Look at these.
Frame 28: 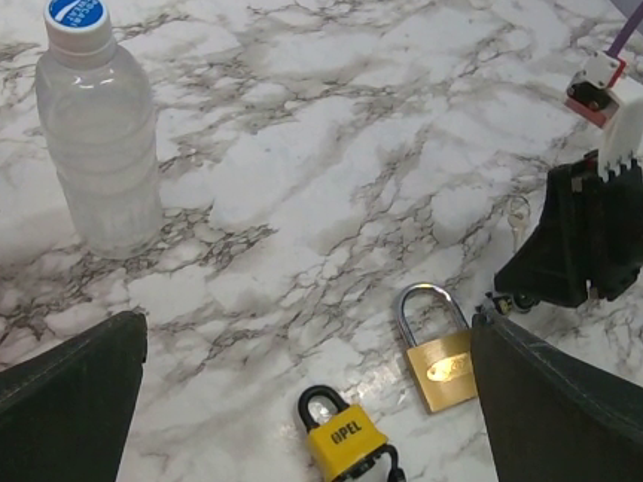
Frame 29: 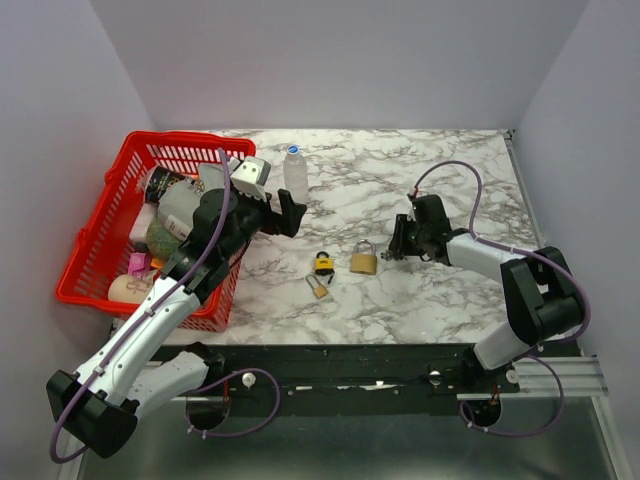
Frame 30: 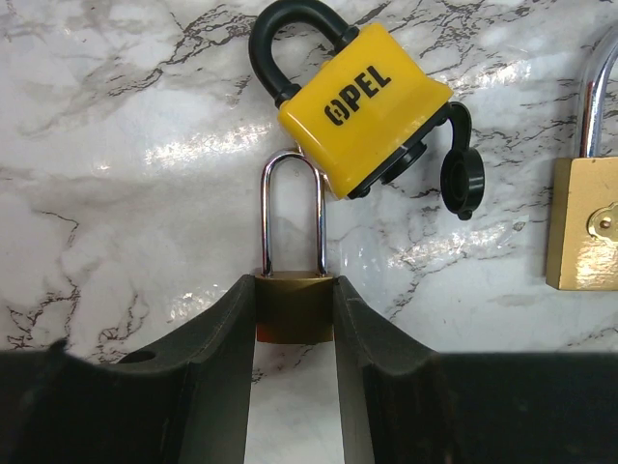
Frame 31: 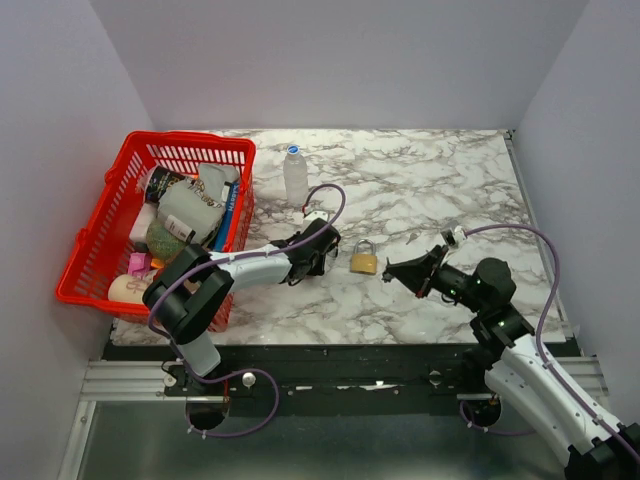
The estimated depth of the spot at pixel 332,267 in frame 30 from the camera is 6 in.
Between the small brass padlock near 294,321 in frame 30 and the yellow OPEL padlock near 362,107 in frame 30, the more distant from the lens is the small brass padlock.
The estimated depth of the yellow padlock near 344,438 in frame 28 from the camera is 15 in.
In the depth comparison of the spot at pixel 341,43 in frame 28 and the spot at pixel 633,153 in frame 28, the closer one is the spot at pixel 633,153 in frame 28.
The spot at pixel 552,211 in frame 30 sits 6 in from the camera.
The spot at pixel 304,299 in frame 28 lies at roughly 18 in from the camera.
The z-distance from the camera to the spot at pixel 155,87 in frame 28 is 21 in.
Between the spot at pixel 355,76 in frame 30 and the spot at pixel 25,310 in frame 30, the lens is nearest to the spot at pixel 355,76 in frame 30.
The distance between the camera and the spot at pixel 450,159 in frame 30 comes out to 5 in.
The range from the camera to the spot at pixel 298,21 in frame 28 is 24 in.
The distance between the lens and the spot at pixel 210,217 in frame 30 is 6 in.
